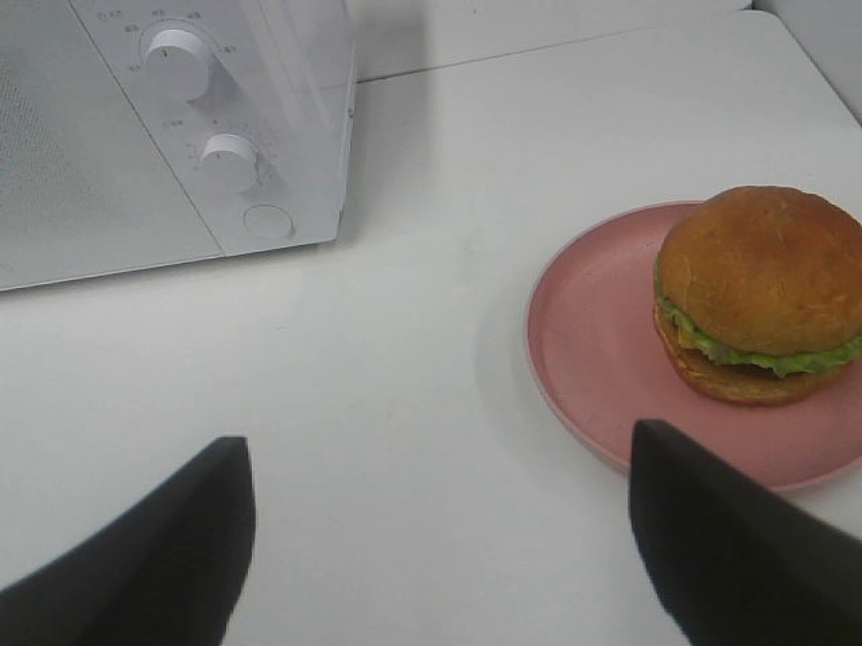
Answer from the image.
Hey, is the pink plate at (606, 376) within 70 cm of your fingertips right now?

yes

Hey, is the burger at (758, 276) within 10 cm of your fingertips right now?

no

